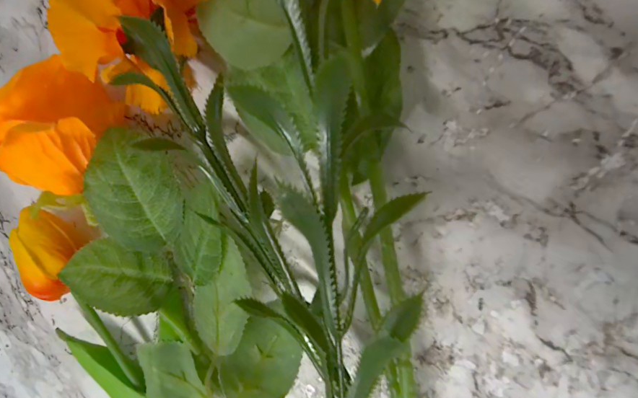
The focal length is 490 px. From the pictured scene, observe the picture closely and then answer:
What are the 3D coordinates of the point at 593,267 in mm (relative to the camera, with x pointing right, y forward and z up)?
(88, 171, -22)

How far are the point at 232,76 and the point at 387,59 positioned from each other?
56 millimetres

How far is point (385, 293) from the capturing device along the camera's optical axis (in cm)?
19.2

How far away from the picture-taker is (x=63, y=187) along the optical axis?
20.6 centimetres

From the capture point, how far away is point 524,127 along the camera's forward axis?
179 millimetres

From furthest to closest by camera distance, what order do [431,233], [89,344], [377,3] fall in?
[89,344], [431,233], [377,3]

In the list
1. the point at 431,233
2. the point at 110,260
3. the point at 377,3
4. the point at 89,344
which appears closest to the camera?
the point at 377,3

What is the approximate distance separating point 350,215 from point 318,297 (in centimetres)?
3.2

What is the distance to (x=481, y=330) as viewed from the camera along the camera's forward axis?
0.18m

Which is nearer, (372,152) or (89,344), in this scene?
(372,152)

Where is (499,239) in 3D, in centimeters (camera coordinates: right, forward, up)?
(6.2, 18.0, -1.4)

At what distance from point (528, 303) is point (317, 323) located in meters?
0.07

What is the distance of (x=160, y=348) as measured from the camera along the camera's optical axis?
0.21 meters

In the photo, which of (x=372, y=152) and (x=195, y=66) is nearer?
(x=372, y=152)

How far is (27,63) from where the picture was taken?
25.9cm

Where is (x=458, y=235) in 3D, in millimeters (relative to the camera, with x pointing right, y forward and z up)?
(49, 185, -13)

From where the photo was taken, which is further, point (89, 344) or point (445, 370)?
point (89, 344)

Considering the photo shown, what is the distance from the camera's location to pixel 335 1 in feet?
0.49

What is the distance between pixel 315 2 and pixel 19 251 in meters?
0.18

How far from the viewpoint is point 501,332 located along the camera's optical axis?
180mm

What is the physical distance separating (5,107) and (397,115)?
15.9cm

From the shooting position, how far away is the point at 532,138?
0.18m

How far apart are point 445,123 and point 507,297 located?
6.2cm
